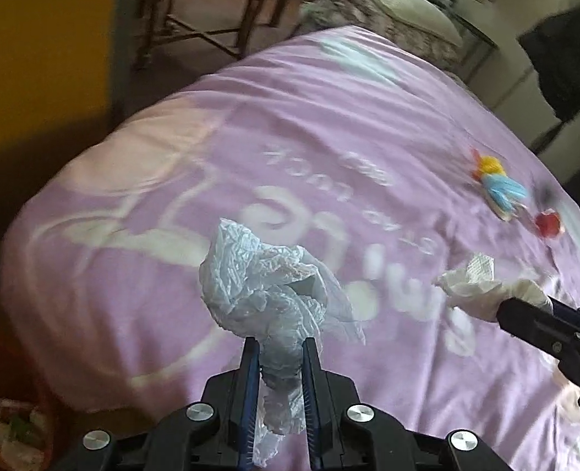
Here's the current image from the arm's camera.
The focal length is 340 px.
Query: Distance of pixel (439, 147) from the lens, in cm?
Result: 45.4 cm
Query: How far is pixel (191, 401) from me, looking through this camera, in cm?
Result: 17.9 cm
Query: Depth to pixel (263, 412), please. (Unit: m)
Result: 0.124 m
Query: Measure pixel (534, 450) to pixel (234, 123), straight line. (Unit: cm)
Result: 45.9 cm
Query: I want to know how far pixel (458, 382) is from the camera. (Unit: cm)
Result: 24.7 cm
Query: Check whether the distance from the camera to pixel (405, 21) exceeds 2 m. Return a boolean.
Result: false
